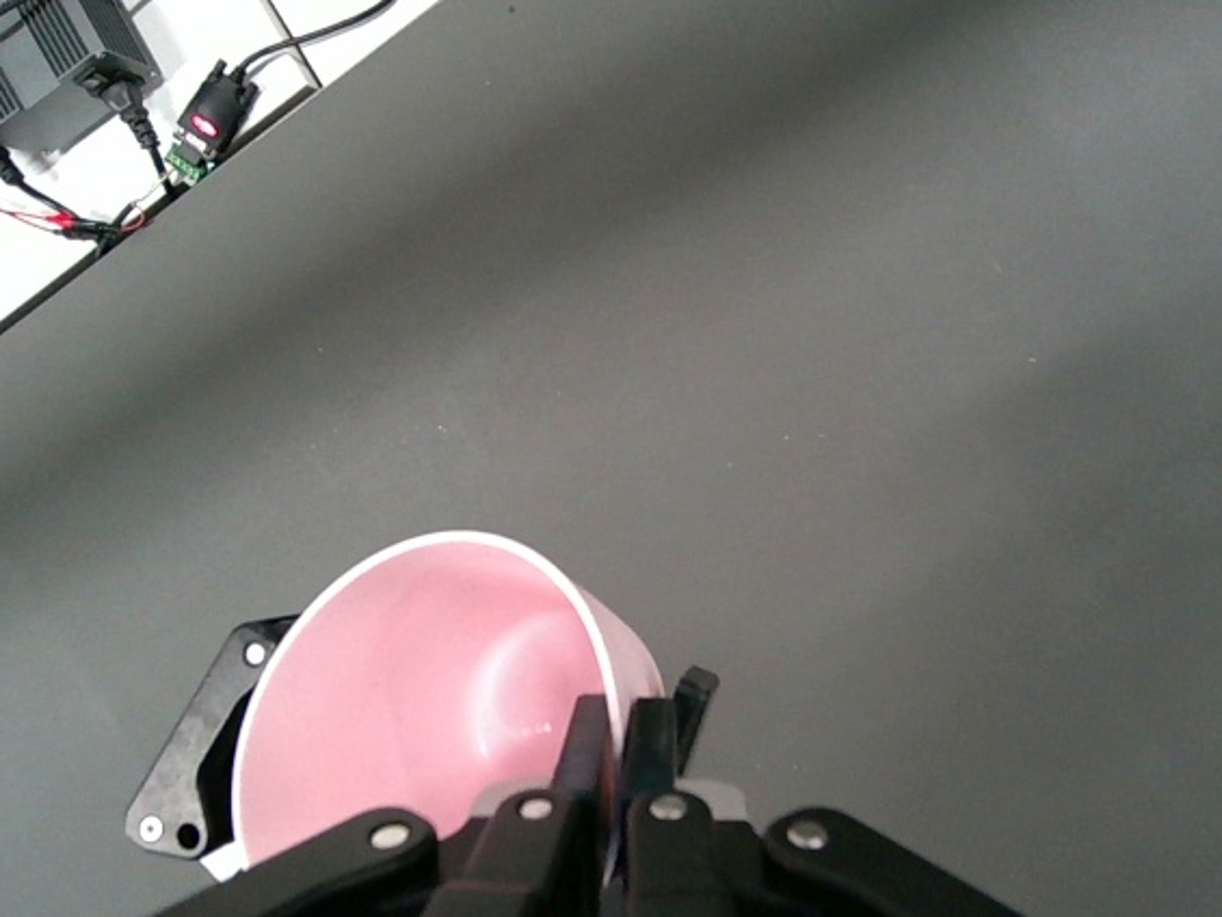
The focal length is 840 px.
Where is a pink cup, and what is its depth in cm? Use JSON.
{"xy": [427, 682], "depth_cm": 20.3}
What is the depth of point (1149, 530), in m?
0.54
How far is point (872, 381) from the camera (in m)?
0.56
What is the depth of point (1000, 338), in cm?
53.8
